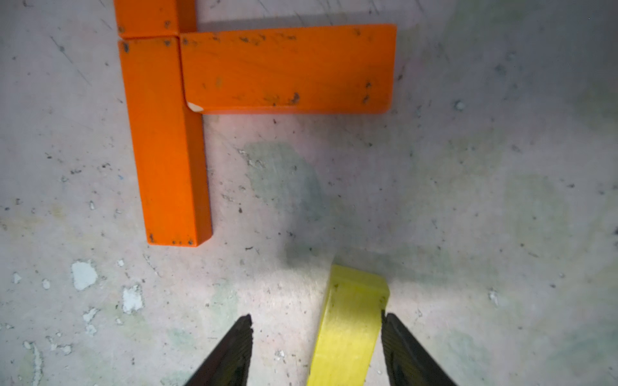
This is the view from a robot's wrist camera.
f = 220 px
<question>From where this photo was taken, how far away is the orange bar at (318, 70)? (Unit: mm)</question>
<answer>It's roughly 90 mm from the lens.</answer>
<question>What's the distance to the yellow block at (357, 294) from the camera position? (Unit: mm)</question>
<answer>Estimated at 104 mm.</answer>
<question>how long is the orange bar at (318, 70)
(Unit: mm)</question>
<answer>I'd put the orange bar at (318, 70) at 92 mm.</answer>
<question>How far away from the viewer does the orange block at (145, 18) sit? (Unit: mm)</question>
<answer>I'd say 95 mm.</answer>
